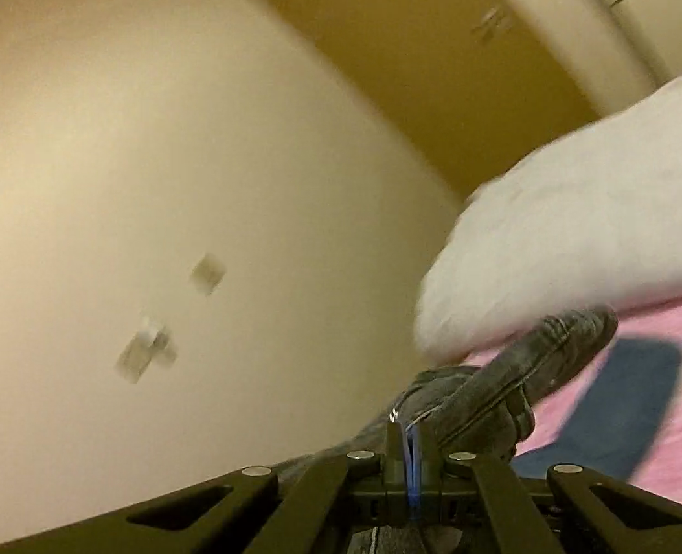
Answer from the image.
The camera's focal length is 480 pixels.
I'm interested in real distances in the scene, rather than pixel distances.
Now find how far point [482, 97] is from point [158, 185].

That's roughly 114cm.

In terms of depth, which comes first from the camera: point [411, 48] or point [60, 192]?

The nearer one is point [60, 192].

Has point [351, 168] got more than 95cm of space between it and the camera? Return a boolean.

True

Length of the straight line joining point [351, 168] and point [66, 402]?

Estimated: 122cm.

